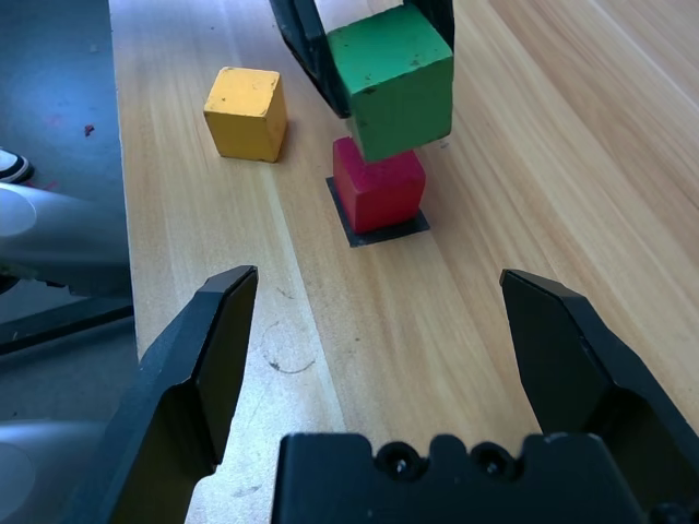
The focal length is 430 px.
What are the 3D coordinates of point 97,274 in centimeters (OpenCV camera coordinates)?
(-25.9, 1.6, 45.2)

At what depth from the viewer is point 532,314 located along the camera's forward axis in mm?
111

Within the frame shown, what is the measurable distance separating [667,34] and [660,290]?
24.1 cm

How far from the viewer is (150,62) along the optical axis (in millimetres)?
327

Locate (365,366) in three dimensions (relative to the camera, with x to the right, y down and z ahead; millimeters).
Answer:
(11, 53, 216)

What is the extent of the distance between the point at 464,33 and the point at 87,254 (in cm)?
41.0

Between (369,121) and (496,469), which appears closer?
(496,469)

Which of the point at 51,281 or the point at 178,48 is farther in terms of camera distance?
the point at 51,281

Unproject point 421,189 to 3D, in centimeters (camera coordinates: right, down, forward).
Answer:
(4.2, -3.8, 23.4)

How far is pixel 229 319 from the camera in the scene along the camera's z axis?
10.0cm

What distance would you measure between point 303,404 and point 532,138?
22.8cm

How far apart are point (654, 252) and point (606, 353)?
0.691 feet

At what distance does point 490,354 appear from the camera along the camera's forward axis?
22.0 centimetres

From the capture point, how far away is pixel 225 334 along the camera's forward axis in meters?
0.096

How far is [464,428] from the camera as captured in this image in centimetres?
20.1

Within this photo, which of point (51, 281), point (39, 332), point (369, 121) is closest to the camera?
point (369, 121)

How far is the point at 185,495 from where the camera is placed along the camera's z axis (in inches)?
3.25

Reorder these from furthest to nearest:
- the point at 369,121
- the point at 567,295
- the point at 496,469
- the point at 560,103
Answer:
the point at 560,103 → the point at 369,121 → the point at 567,295 → the point at 496,469

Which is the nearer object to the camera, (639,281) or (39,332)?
(639,281)

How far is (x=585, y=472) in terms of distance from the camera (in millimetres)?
57

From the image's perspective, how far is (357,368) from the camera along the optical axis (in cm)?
21.5

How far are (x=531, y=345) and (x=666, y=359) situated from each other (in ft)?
0.529

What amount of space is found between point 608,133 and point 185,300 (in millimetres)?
295
